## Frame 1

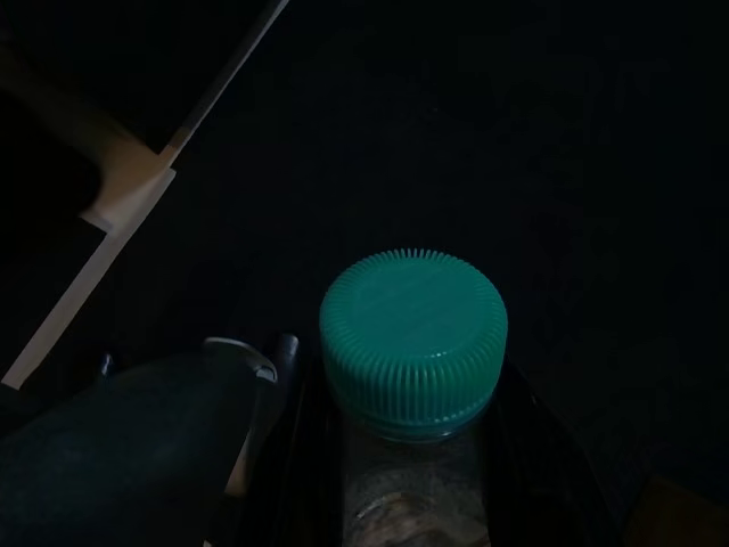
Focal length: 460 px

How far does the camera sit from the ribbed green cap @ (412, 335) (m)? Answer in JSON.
{"answer_m": 0.064}
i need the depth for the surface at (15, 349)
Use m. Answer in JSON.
{"answer_m": 0.577}
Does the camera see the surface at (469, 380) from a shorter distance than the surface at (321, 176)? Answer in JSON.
{"answer": true}
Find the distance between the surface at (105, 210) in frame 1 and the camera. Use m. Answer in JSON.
{"answer_m": 0.601}
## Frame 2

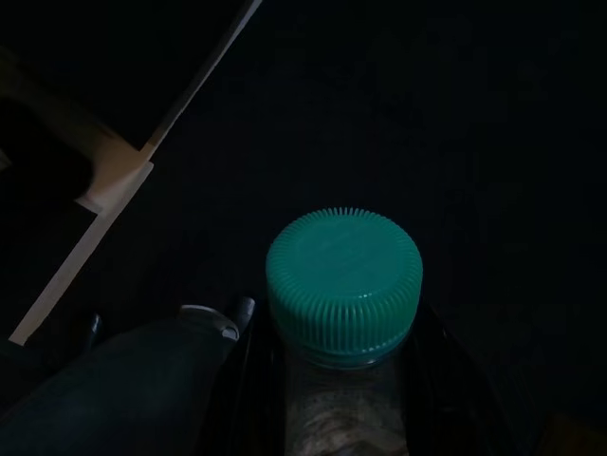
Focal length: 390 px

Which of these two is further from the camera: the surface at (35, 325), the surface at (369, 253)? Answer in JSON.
{"answer": "surface at (35, 325)"}
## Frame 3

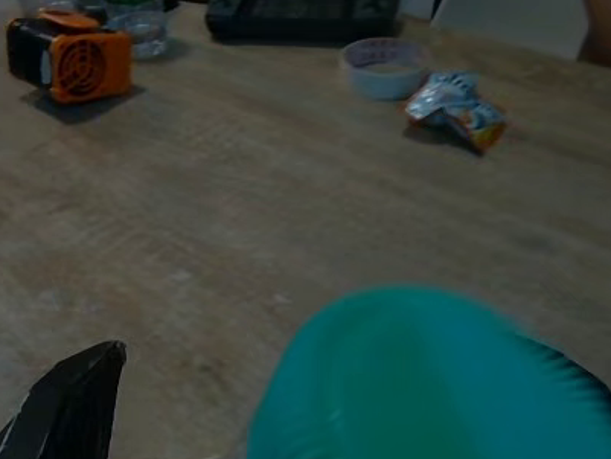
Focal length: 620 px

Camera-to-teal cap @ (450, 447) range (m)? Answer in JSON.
{"answer_m": 0.068}
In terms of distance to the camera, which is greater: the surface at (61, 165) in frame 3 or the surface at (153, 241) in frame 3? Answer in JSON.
{"answer": "surface at (61, 165) in frame 3"}
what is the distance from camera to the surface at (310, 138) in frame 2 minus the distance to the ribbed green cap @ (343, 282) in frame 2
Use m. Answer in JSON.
{"answer_m": 0.545}
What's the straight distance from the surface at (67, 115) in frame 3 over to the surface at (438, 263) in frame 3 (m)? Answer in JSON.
{"answer_m": 0.313}
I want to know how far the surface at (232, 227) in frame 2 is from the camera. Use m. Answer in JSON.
{"answer_m": 0.592}
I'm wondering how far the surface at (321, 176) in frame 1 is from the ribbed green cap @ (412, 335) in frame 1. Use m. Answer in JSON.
{"answer_m": 0.557}
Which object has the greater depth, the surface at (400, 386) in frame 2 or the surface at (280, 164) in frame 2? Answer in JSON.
{"answer": "surface at (280, 164) in frame 2"}
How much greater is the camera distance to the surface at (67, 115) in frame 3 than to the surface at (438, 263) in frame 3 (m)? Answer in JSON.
{"answer_m": 0.138}
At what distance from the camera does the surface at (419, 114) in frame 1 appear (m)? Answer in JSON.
{"answer_m": 0.612}
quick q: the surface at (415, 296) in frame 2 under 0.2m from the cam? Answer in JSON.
{"answer": true}
